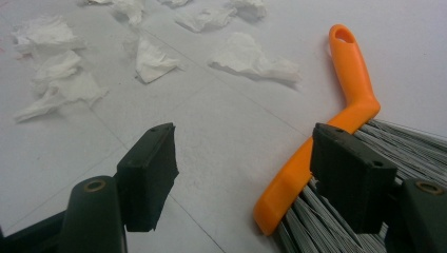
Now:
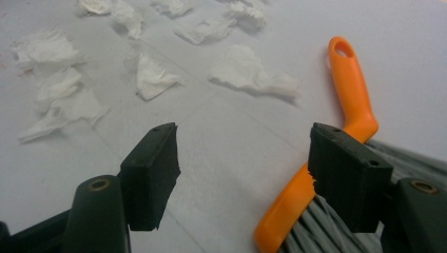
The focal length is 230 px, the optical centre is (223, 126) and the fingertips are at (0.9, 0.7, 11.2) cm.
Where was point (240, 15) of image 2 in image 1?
[241, 4]
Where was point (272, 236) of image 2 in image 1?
[272, 211]
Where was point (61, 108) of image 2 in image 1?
[59, 88]
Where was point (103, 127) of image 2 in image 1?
[101, 107]
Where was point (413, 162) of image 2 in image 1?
[416, 141]
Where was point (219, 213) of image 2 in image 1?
[218, 191]
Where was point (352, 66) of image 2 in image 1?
[353, 51]
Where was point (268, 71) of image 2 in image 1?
[268, 56]
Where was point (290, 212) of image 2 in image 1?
[290, 187]
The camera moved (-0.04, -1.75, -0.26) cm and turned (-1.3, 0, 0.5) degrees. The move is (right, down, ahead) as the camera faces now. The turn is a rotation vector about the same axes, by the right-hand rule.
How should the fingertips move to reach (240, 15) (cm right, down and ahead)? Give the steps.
Match in image 1: (241, 4)
Lens distortion: small
With the camera's turn undone = (241, 4) rotated by (1.3, 0, -0.5) degrees = (240, -3)
Shift in y = -3 - 15 = -18 px
Pixels from centre = -3 - 126 = -129 px
Depth = (focal length × move down - pixels from centre × move ahead) / shift = (230 × (-1.75) - (-129) × (-0.26)) / (-18) = (-402.5 - 33.54) / (-18) = -436.04 / (-18) = 24.2 cm
Right of the camera ≈ 1.9 cm
Down from the camera ≈ -11.8 cm
From the fingertips = (right, down, depth) - fingertips = (1.9, -11.8, 24.2) - (0.9, 0.7, 11.2) = (1.0, -12.5, 13.0) cm
Between the fingers? no
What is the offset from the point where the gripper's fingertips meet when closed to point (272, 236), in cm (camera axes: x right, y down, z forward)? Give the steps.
Match in image 1: (272, 211)
Lens distortion: small
With the camera's turn undone = (272, 211) rotated by (1.3, 0, -0.5) degrees = (272, 205)
Shift in y = 205 - 236 = -31 px
Pixels from centre = 205 - 126 = 79 px
Depth = (focal length × move down - pixels from centre × move ahead) / shift = (230 × (-1.75) - 79 × (-0.26)) / (-31) = (-402.5 - (-20.54)) / (-31) = -381.96 / (-31) = 12.3 cm
Right of the camera = (x - centre x) × depth / focal length = (272 - 223) × 12.3 / 230 = 2.6 cm
Down from the camera = (y - centre y) × depth / focal length = (236 - 126) × 12.3 / 230 = 5.9 cm
From the fingertips = (right, down, depth) - fingertips = (2.6, 5.9, 12.3) - (0.9, 0.7, 11.2) = (1.7, 5.2, 1.1) cm
Between the fingers? no
